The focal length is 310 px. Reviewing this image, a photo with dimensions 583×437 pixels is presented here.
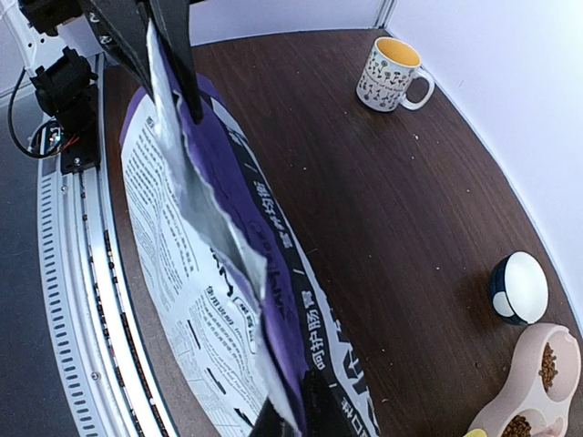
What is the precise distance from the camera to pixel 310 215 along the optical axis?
42.8 centimetres

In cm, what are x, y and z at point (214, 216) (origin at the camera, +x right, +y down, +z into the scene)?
(-2.7, 0.0, 10.2)

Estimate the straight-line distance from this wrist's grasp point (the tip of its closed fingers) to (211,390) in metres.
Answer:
0.097

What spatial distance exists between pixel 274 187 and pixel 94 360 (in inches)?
13.36

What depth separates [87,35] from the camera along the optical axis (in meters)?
0.462

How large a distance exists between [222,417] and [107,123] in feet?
1.593

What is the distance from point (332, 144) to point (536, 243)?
1.503 ft

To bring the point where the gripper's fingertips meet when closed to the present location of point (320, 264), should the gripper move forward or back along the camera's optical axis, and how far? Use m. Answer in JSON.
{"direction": "forward", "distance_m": 0.308}

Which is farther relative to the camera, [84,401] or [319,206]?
[319,206]

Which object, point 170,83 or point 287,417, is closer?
point 287,417

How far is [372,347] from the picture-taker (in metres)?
0.363

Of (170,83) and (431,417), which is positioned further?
(431,417)

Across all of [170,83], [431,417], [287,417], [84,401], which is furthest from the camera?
[431,417]

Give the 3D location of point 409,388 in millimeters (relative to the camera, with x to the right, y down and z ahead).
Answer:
(149, 226, 344)

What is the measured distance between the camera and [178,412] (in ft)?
0.955

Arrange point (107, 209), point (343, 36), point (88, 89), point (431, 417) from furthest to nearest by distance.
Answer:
point (343, 36)
point (88, 89)
point (107, 209)
point (431, 417)

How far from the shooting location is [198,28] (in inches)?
22.03

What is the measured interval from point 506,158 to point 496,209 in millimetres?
146

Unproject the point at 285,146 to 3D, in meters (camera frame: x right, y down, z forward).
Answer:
(-0.016, -0.109, 0.474)

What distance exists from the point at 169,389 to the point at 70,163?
361mm

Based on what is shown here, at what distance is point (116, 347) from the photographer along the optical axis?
30.9 centimetres

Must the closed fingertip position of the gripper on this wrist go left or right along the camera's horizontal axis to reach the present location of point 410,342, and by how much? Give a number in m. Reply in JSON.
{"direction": "right", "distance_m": 0.151}

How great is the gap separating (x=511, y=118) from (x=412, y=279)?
0.420 metres

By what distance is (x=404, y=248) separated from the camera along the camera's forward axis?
432 millimetres

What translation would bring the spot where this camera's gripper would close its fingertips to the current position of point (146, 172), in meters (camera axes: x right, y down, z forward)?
(-0.081, -0.078, 0.058)

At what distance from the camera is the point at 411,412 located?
1.082ft

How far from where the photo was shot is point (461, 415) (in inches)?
13.12
